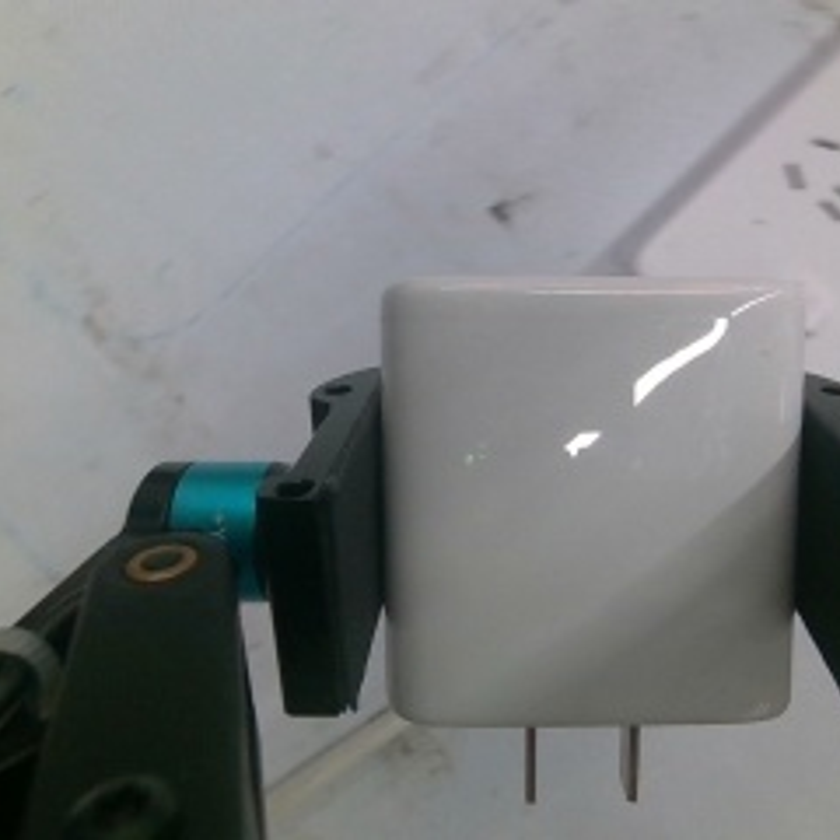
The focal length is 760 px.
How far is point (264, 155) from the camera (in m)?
0.233
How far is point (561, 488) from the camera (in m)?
0.084
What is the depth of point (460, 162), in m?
0.236
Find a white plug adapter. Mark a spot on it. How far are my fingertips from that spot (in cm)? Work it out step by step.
Where the fingertips would meet: at (576, 470), depth ≈ 11.4 cm
White plug adapter: at (589, 393), depth ≈ 8.5 cm
Ahead = object depth - fingertip depth = 8.5 - 11.4 = -2.9 cm
Right of the fingertips ≈ -0.1 cm
Down from the fingertips ≈ -1.0 cm
Straight-line distance = √(ahead² + right² + down²) = √((-2.9)² + (-0.1)² + (-1.0)²) = 3.1 cm
